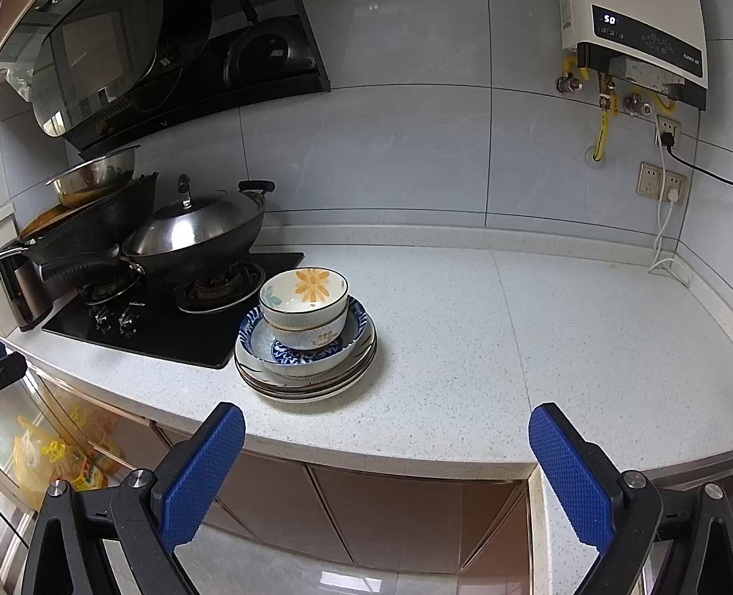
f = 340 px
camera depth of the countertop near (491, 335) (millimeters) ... 504
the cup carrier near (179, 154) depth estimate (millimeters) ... Cup carrier not visible
